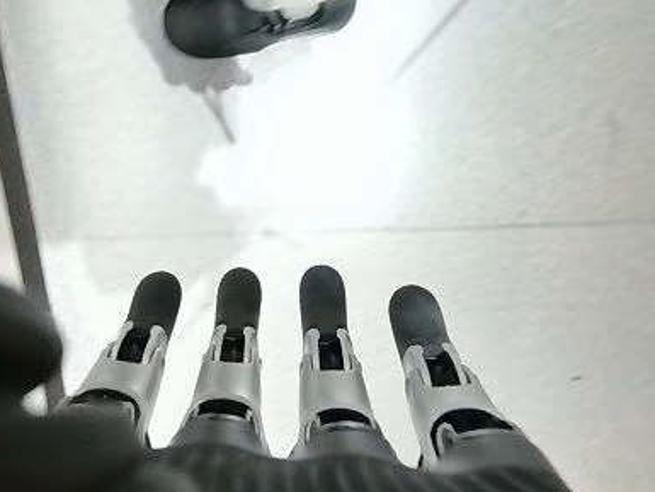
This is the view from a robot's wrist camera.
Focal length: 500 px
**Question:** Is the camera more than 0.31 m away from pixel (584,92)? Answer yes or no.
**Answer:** Yes.

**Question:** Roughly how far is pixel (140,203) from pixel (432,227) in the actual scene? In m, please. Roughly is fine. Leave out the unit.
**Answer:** 0.32

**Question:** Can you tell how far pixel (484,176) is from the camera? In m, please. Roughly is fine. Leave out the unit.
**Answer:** 0.56

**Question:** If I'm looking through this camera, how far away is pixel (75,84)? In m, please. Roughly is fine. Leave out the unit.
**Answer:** 0.49

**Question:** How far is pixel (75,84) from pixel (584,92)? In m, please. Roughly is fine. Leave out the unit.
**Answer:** 0.50

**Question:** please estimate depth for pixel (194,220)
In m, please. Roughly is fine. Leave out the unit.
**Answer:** 0.55

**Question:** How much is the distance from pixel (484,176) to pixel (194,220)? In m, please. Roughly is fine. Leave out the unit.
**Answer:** 0.31

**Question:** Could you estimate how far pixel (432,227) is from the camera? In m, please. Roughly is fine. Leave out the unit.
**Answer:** 0.57

